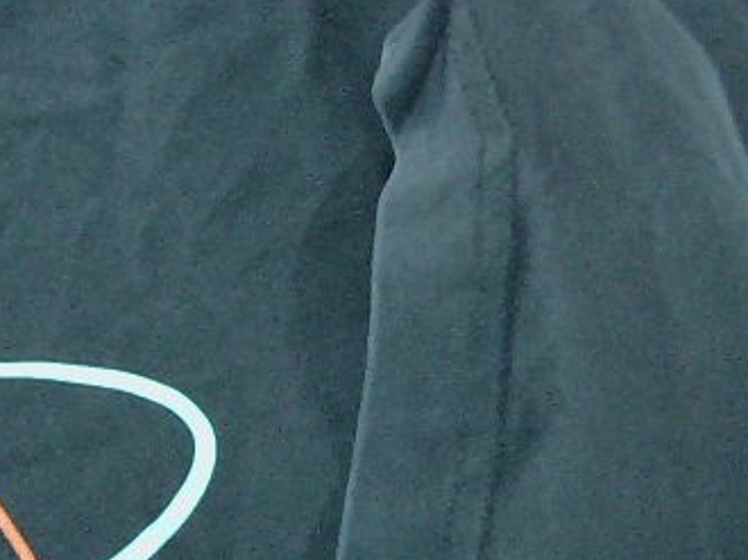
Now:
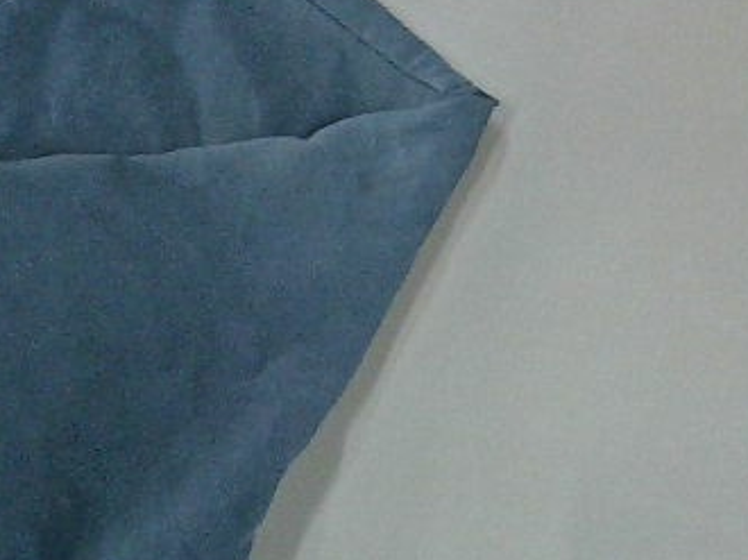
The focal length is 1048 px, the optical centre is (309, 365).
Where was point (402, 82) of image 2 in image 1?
out of view
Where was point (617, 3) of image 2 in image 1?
out of view
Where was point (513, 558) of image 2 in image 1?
out of view
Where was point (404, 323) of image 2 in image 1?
out of view
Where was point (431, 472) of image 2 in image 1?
out of view
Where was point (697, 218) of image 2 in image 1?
out of view
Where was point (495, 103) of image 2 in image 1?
out of view
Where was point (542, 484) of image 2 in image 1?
out of view
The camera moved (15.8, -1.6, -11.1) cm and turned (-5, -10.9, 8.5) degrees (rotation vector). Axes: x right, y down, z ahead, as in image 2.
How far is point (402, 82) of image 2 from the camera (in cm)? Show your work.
In image 1: out of view, so can't triangulate
Depth ≈ 32.0 cm
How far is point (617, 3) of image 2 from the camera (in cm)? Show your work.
In image 1: out of view, so can't triangulate
Depth ≈ 33.0 cm
